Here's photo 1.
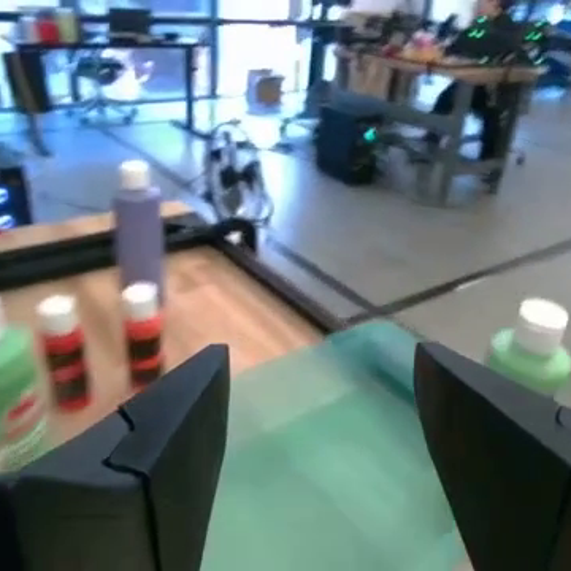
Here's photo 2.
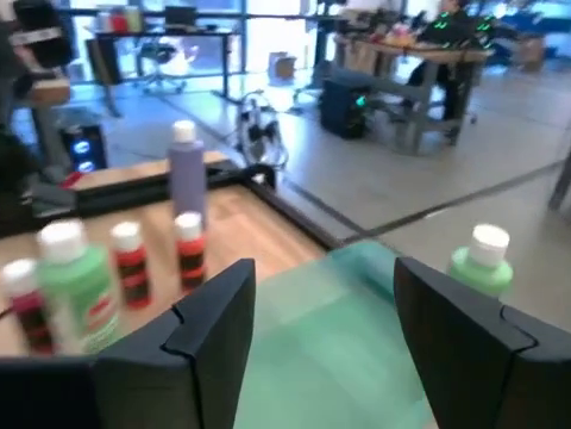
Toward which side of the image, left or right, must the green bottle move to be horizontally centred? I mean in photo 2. left
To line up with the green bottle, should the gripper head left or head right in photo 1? right
